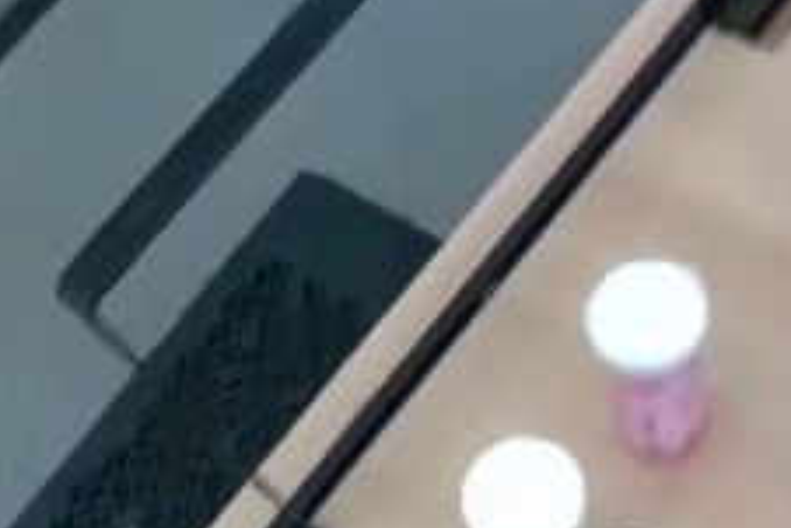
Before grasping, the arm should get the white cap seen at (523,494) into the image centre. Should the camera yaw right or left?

Right.

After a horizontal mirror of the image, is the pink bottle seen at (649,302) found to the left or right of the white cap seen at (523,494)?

Left.

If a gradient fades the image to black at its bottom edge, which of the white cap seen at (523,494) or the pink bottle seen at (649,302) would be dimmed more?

The white cap.

